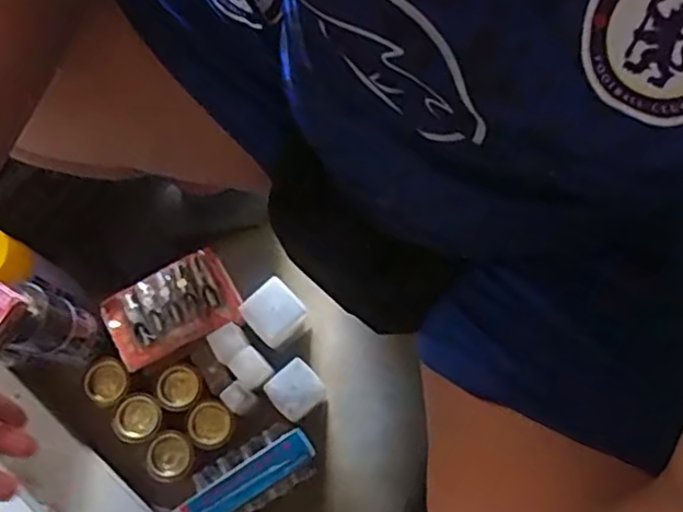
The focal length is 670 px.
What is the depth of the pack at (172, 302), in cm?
77.2
